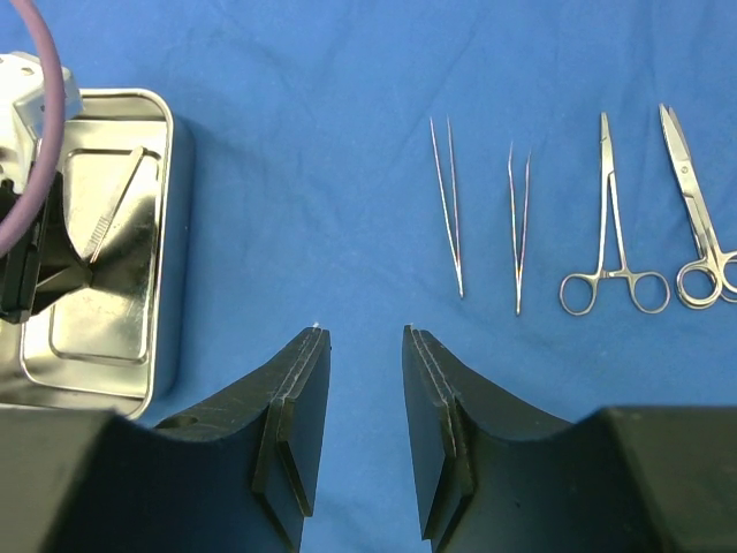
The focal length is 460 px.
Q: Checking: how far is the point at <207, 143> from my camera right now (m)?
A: 0.355
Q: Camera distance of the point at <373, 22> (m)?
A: 0.338
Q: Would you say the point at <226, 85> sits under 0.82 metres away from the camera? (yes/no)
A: yes
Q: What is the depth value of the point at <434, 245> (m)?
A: 0.326
